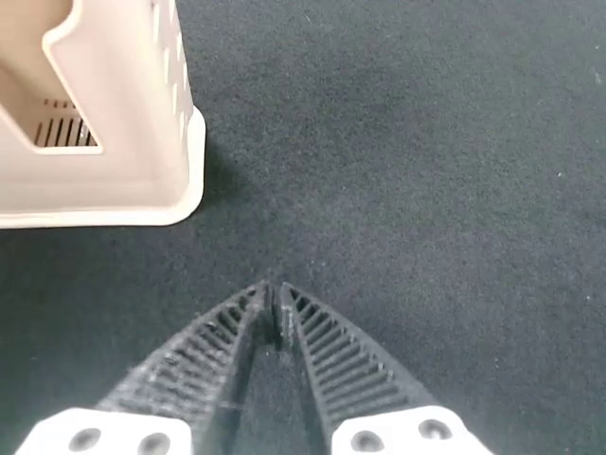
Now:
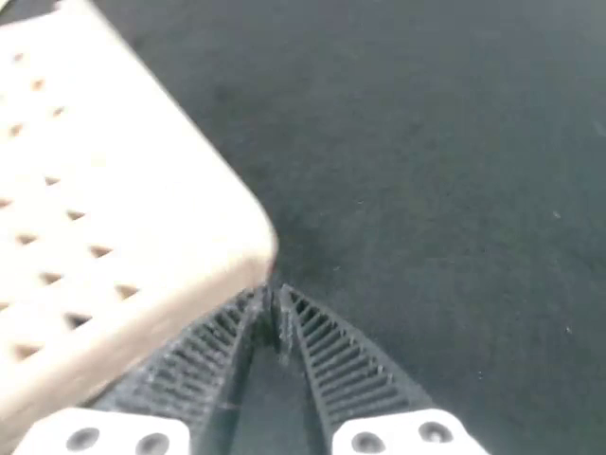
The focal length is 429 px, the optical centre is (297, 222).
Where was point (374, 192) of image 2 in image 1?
[358, 175]
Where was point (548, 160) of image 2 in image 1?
[547, 117]
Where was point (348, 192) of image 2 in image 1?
[331, 179]
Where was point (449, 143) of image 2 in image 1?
[435, 112]
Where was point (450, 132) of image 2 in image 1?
[435, 99]
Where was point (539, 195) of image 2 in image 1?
[540, 156]
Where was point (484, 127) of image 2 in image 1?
[472, 89]
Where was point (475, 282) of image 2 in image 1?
[479, 259]
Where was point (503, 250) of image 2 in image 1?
[506, 221]
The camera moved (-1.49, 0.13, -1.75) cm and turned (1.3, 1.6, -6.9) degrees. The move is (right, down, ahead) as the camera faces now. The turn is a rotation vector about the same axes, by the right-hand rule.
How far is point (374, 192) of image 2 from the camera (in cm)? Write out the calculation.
Match in image 1: (358, 175)
Lens distortion: small
Corrected for the turn = (358, 175) rotated by (-1.3, -1.6, 6.9) degrees = (350, 192)
Parallax in x = 350 - 374 = -24 px
Pixels from centre = 350 - 297 = 53 px
Depth = (focal length * move right - pixels from centre * move ahead) / parallax = (429 * (-1.49) - 53 * (-1.75)) / (-24) = (-639.21 - (-92.75)) / (-24) = -546.46 / (-24) = 22.8 cm
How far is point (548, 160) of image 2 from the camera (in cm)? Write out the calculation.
Match in image 1: (547, 117)
Lens distortion: small
Corrected for the turn = (547, 117) rotated by (-1.3, -1.6, 6.9) degrees = (540, 158)
Parallax in x = 540 - 548 = -8 px, too small to triangulate
Estimated depth ≈ 25.6 cm
